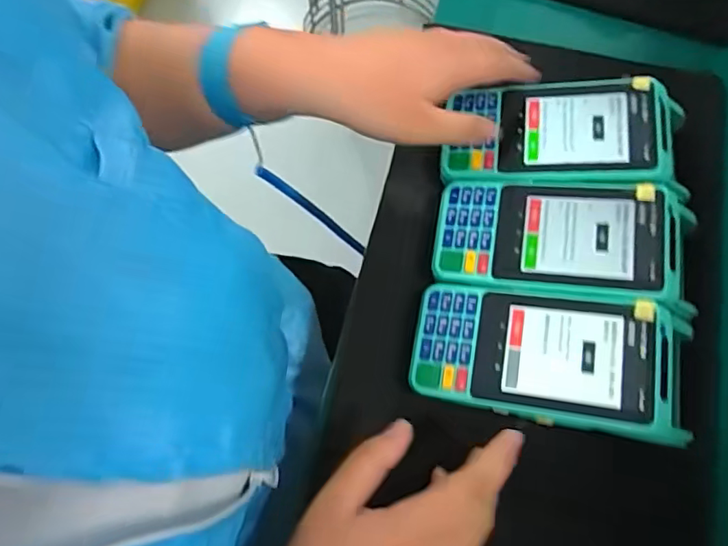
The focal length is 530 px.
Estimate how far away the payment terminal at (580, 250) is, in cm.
35.2
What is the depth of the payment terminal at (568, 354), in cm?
32.2
